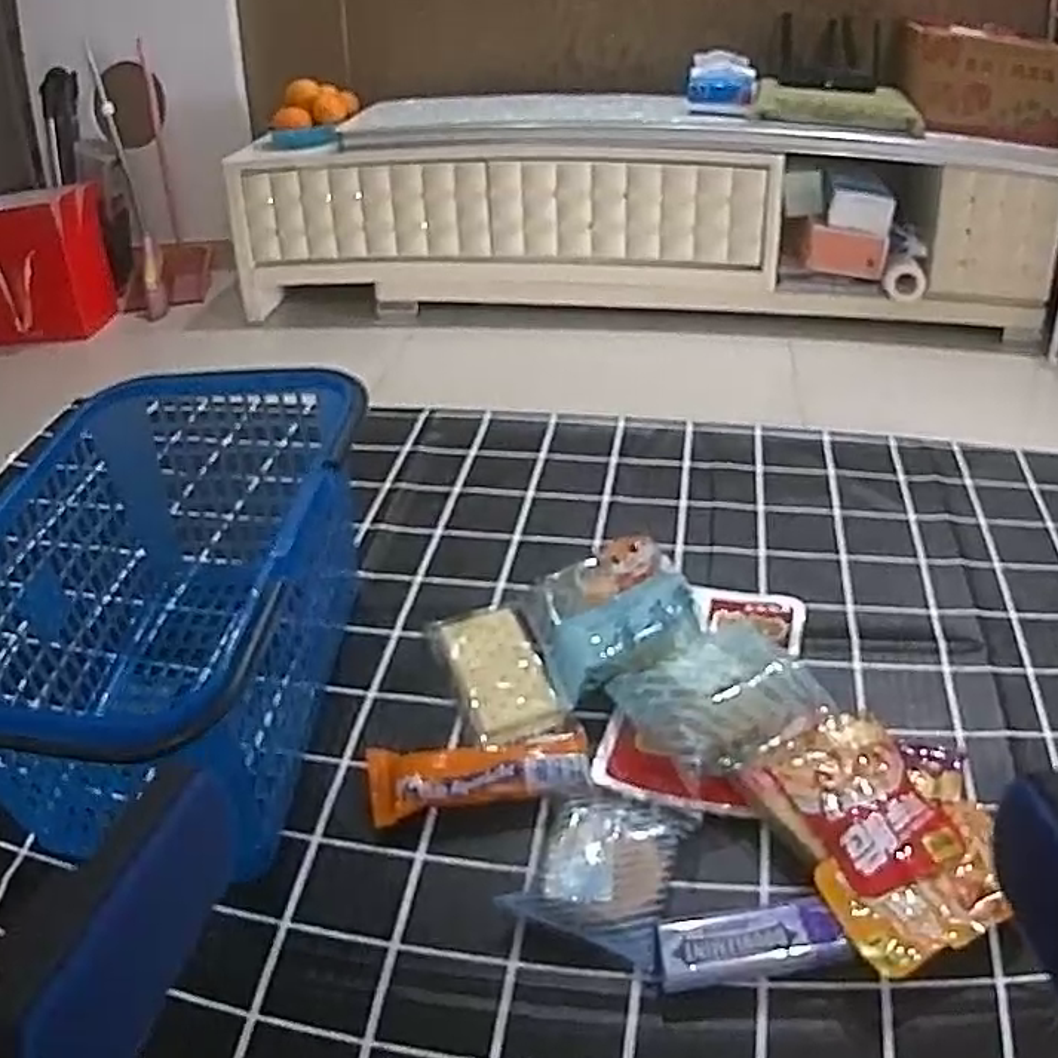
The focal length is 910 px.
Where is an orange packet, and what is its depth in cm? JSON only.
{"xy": [488, 773], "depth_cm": 39.7}
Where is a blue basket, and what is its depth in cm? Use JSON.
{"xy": [150, 600], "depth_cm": 51.7}
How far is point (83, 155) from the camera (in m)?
1.870
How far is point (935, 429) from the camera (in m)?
1.503
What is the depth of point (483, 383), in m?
1.639
